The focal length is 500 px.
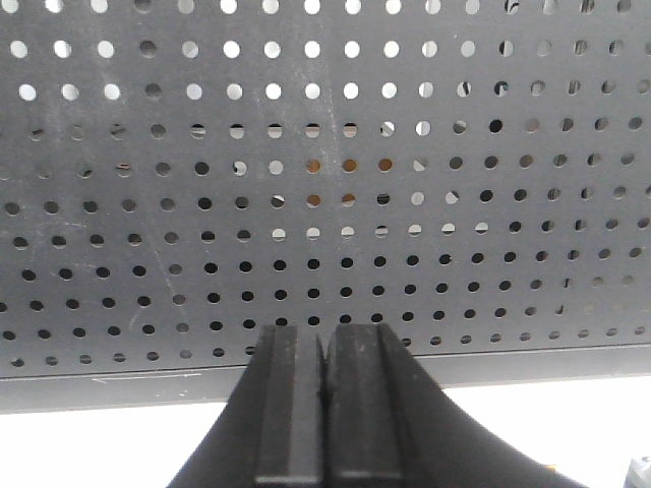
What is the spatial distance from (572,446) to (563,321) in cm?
8.2

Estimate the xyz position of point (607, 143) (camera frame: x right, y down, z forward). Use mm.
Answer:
(125, -37, 224)

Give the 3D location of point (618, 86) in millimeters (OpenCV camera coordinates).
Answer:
(125, -60, 215)

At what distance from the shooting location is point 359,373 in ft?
0.302

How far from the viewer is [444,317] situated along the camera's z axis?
9.94 inches

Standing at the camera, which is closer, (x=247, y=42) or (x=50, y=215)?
(x=247, y=42)

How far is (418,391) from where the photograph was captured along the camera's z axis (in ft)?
0.270

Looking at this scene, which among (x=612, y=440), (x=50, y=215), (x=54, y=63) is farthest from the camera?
(x=612, y=440)

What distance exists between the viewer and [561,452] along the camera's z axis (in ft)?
0.943

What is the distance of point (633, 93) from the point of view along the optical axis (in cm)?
21.8

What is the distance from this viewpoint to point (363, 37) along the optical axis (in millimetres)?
199

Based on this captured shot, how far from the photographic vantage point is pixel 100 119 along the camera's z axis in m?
0.204

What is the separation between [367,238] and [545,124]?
0.091 meters

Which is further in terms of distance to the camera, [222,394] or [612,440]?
[612,440]

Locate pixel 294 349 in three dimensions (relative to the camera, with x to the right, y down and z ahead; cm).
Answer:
(-0.6, 2.4, 9.8)

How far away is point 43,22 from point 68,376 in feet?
0.531

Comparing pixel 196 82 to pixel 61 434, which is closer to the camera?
pixel 196 82

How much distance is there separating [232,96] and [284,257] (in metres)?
0.075

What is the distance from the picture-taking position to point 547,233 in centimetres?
23.8

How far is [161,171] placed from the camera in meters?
0.215

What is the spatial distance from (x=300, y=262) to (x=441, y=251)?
2.63 inches

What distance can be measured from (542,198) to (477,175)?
0.111 ft

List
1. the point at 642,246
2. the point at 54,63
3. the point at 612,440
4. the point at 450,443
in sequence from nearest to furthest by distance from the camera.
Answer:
the point at 450,443 → the point at 54,63 → the point at 642,246 → the point at 612,440
